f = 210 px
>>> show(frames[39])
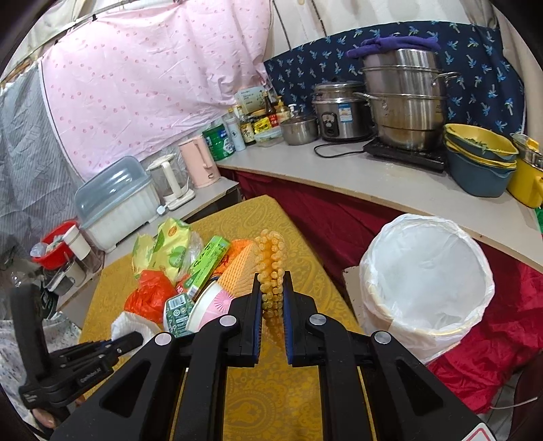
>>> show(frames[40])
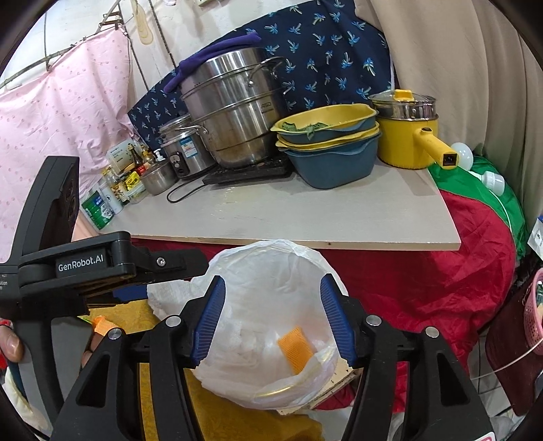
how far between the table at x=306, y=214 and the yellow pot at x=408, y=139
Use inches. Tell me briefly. Around 10.9 in, point to point.
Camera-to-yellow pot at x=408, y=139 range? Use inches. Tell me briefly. Looks like 13.7 in.
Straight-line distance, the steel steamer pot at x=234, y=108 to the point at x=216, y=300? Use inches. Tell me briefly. Estimated: 18.4 in.
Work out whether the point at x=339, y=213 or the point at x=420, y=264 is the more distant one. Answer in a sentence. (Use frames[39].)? It's the point at x=339, y=213.
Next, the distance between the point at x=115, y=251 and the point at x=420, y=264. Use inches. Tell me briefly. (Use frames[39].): About 42.1 in, straight-line.
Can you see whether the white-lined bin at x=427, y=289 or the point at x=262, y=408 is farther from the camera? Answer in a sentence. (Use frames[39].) That's the white-lined bin at x=427, y=289.
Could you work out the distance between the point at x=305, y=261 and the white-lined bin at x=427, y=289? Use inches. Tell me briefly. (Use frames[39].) Approximately 12.8 in.
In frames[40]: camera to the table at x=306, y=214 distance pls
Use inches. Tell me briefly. Roughly 15.0 in from the viewpoint.
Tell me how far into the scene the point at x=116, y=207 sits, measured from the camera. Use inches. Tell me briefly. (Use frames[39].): Close to 26.6 in.
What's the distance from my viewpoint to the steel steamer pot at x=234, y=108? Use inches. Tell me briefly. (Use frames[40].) Roughly 17.3 in from the viewpoint.
